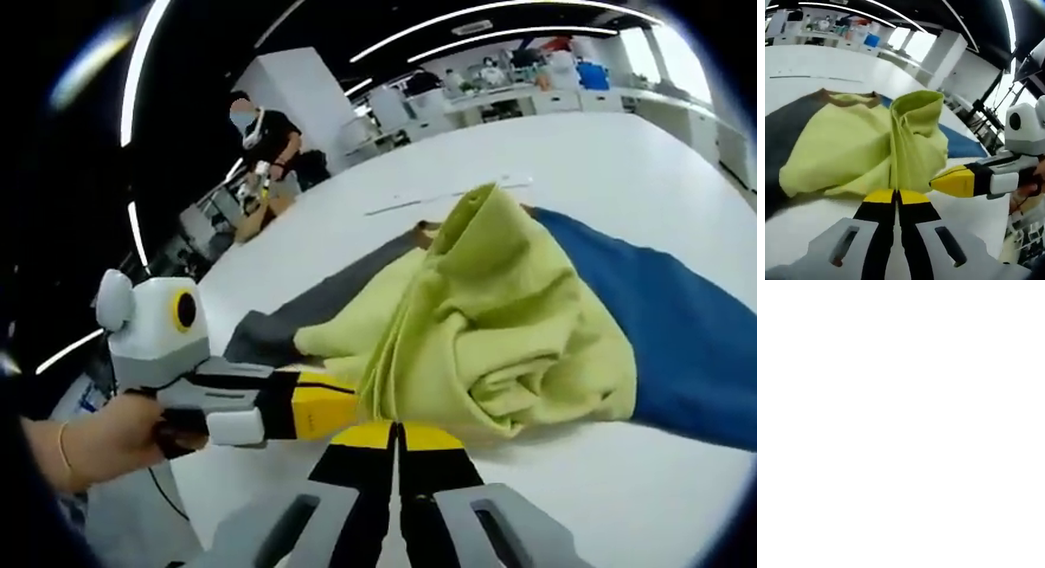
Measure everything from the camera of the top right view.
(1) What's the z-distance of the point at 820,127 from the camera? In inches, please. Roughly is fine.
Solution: Around 5 in.
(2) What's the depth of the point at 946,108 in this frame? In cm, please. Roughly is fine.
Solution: It's 60 cm away.
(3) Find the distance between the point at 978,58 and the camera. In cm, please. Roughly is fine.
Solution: Roughly 334 cm from the viewpoint.
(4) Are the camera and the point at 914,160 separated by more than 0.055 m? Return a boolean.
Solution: true
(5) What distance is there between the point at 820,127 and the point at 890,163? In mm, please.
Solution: About 109 mm, straight-line.
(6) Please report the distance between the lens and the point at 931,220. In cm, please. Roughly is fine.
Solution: Looks like 7 cm.
